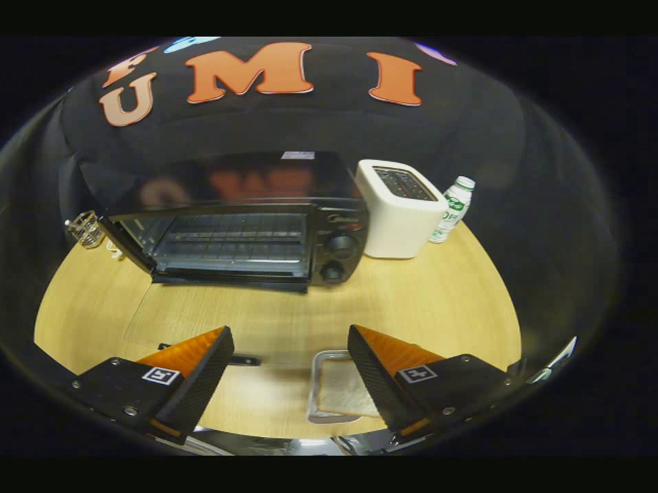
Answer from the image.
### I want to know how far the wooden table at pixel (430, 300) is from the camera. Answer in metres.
0.364 metres.

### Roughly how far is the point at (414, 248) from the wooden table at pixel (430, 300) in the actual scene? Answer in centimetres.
11.2 centimetres.

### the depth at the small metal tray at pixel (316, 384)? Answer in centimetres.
24.3 centimetres.

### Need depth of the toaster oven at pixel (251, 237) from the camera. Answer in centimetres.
39.9 centimetres.

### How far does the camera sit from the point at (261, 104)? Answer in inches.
18.3 inches.

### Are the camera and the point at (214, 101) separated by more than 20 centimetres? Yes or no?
Yes.

